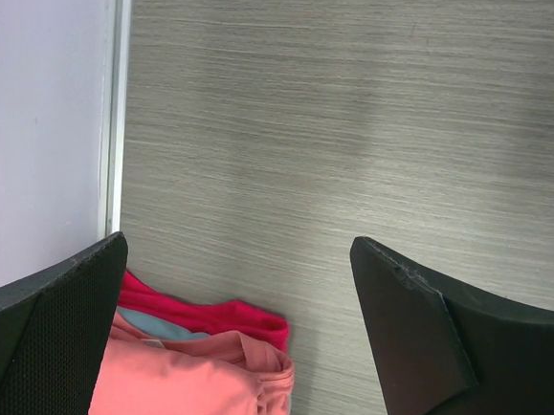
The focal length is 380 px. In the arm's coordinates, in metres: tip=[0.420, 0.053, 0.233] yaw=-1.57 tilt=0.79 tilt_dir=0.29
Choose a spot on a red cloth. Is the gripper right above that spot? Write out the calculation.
Red cloth: pixel (233, 315)
Where the gripper would land: (306, 188)
Error right in the picture ≈ -0.070 m
Error up in the picture ≈ -0.133 m
Picture right, in the arm's axes = (cos(yaw), sin(yaw)) = (cos(-1.57), sin(-1.57)) = (0.001, -1.000)
Picture up, in the arm's axes = (-sin(yaw), cos(yaw)) = (1.000, 0.001)
Move = error right * picture right + error up * picture up = -0.070 * (0.001, -1.000) + (-0.133) * (1.000, 0.001) = (-0.133, 0.070) m
Goal = tip + move = (0.420, 0.053) + (-0.133, 0.070) = (0.287, 0.123) m
Distance to move = sqrt((-0.133)^2 + 0.070^2) = 0.150 m
Lined up (within 0.02 m)? 0.150 >= 0.02, so no
